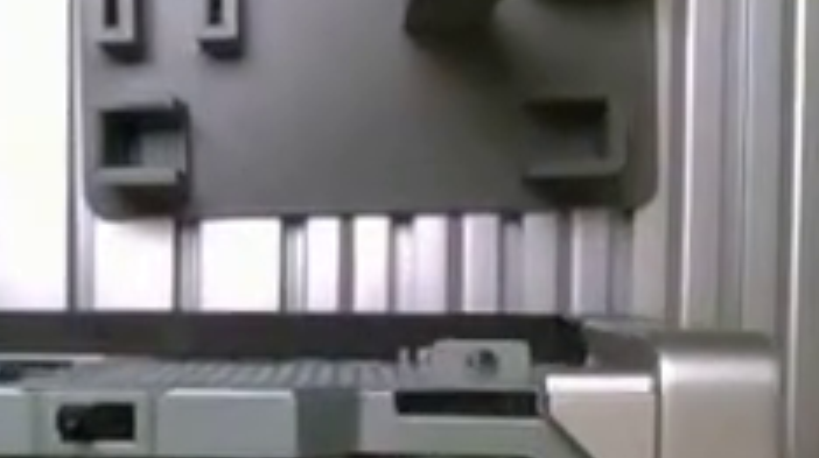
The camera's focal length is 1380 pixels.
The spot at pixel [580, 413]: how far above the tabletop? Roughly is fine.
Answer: 16 cm.
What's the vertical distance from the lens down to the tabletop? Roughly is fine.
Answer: 50 cm.
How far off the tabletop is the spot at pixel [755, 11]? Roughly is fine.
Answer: 0 cm.
